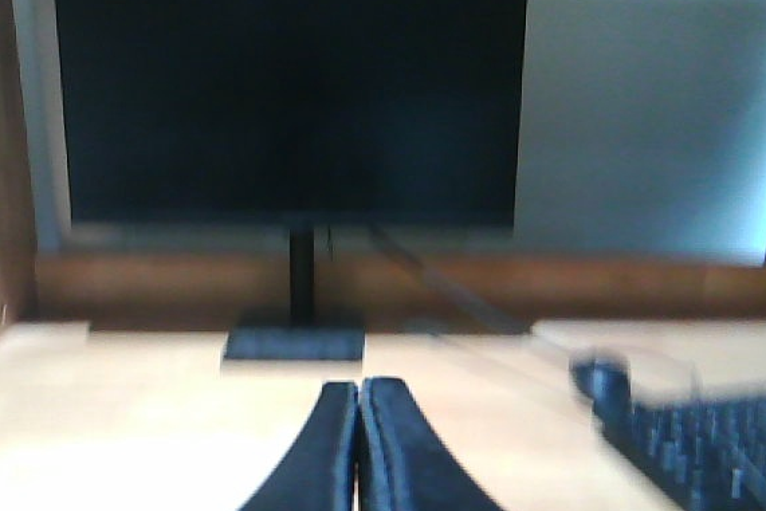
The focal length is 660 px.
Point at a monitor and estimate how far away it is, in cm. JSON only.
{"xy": [289, 89], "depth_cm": 81.1}
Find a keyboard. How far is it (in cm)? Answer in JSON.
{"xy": [704, 451], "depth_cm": 57.7}
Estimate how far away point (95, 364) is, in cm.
79.8
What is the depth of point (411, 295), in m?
1.00
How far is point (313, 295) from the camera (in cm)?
93.8
